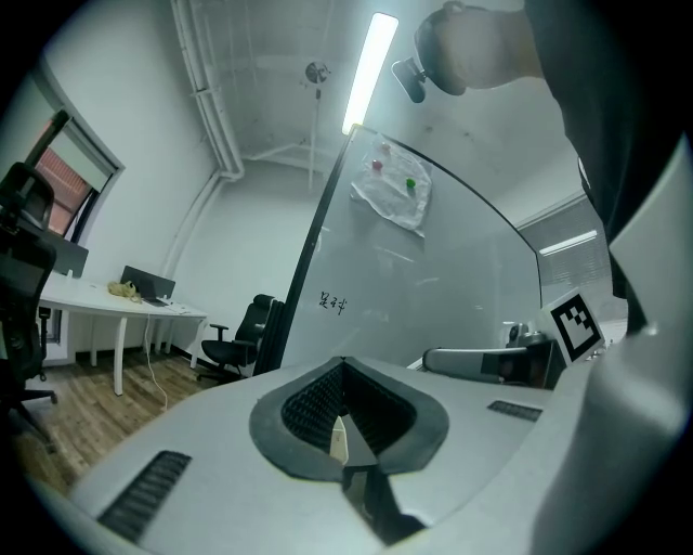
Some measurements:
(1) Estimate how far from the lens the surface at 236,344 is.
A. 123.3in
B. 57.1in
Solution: B
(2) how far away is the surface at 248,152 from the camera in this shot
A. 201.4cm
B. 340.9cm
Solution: A
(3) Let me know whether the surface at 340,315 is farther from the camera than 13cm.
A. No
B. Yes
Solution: B
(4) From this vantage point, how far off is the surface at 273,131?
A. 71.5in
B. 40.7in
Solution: A
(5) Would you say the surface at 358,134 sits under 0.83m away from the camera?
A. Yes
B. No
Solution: A
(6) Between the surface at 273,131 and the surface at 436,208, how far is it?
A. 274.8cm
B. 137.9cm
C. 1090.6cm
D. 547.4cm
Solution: A
